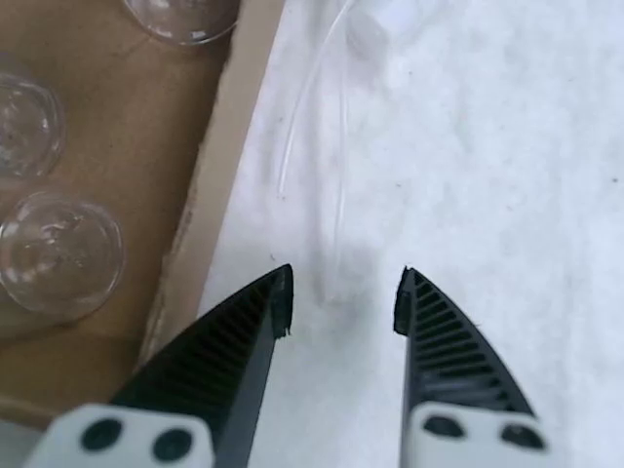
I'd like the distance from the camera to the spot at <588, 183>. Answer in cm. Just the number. 14.4
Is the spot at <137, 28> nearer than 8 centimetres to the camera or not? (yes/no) no
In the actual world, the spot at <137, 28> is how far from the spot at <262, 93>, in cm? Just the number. 4.6
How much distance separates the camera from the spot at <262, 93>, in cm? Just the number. 14.6
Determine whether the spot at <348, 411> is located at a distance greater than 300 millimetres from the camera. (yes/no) no
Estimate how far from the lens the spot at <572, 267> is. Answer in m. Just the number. 0.142
